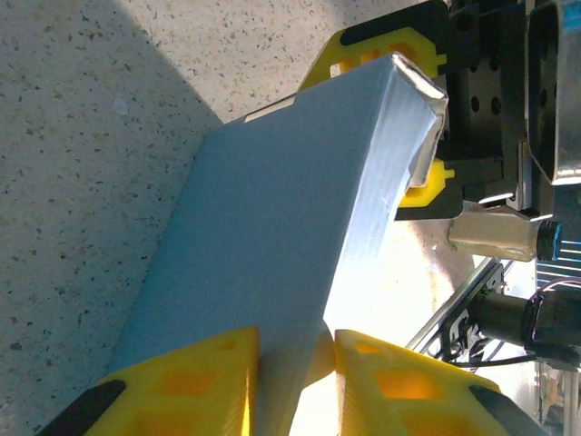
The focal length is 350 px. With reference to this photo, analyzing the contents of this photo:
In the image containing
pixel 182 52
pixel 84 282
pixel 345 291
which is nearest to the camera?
pixel 345 291

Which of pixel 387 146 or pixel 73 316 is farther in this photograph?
pixel 73 316

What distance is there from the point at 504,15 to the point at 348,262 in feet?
0.336

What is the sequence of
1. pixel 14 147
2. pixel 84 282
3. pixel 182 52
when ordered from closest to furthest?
pixel 14 147 → pixel 84 282 → pixel 182 52

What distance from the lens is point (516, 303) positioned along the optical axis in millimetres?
452

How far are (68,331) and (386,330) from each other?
279mm

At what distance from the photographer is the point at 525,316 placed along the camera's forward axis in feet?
1.424

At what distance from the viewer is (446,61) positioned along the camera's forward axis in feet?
0.423

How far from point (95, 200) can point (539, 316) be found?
19.06 inches

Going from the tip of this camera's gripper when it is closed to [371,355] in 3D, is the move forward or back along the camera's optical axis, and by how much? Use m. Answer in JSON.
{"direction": "back", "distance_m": 0.020}

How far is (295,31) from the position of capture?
9.59 inches

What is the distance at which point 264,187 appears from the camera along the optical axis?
127 millimetres

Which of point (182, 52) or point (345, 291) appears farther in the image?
point (182, 52)

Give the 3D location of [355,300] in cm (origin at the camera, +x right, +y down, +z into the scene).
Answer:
(1.7, 2.2, 9.5)

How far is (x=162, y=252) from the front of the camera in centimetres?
18.1

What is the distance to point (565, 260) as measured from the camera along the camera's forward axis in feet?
2.225

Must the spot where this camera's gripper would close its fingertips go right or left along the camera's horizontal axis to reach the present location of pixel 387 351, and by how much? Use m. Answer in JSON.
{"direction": "right", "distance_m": 0.019}

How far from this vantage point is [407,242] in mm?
366

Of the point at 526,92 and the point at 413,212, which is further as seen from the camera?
the point at 413,212

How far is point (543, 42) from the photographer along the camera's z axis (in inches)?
4.81

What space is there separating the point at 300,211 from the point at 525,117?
0.314ft

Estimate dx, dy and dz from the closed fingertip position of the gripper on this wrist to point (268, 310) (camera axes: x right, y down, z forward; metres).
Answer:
(-0.008, -0.008, 0.007)

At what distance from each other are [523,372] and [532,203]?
2.453ft

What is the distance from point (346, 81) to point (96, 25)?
0.126 m

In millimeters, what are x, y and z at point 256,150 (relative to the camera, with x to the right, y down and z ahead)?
(-14, -27, 144)

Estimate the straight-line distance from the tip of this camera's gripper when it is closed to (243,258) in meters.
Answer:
0.038

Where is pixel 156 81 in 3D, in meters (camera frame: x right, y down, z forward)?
(-0.070, -0.071, 0.183)
